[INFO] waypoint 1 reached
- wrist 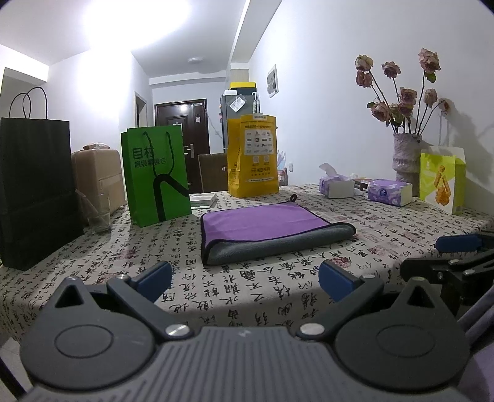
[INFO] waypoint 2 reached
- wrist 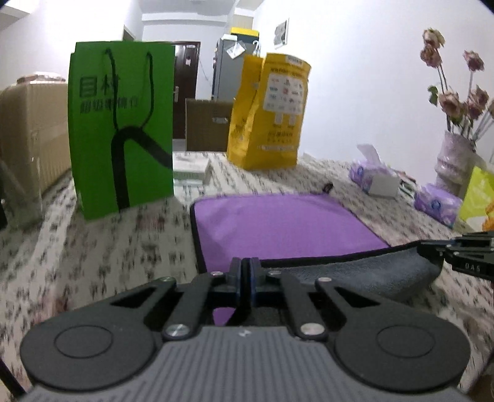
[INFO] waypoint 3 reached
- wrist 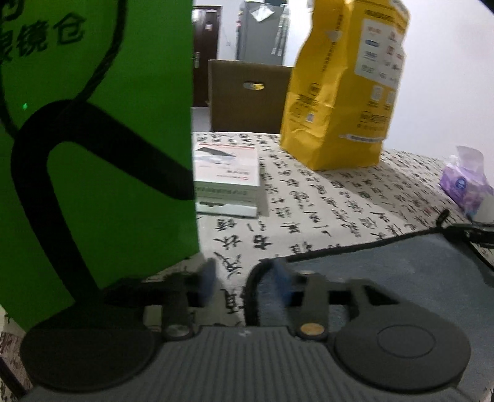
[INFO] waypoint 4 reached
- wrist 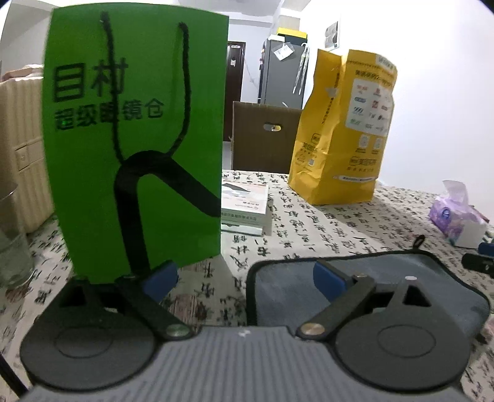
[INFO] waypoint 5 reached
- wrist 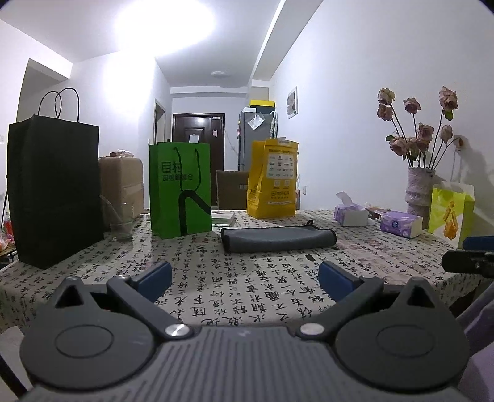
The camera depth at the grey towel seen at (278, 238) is 57.6 centimetres.
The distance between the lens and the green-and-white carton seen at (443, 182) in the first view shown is 51.7 centimetres.
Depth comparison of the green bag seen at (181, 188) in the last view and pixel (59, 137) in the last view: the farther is the green bag seen at (181, 188) in the last view.
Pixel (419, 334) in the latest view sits 4.5 centimetres from the camera.
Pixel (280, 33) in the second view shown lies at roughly 196.9 centimetres from the camera.
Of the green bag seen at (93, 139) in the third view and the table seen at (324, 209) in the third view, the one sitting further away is the table.
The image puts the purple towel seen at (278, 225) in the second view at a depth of 34.5 centimetres.
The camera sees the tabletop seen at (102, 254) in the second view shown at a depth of 24.2 centimetres.
